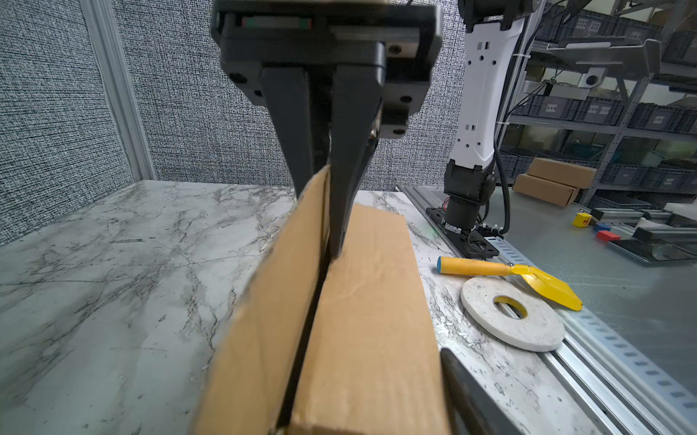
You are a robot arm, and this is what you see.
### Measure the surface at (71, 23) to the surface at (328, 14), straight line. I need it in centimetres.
about 75 cm

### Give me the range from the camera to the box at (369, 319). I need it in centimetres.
about 9 cm

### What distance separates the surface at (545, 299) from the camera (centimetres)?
about 36 cm

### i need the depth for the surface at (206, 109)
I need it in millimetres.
about 645 mm

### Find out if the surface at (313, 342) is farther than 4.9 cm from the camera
yep

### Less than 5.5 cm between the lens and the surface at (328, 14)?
nope

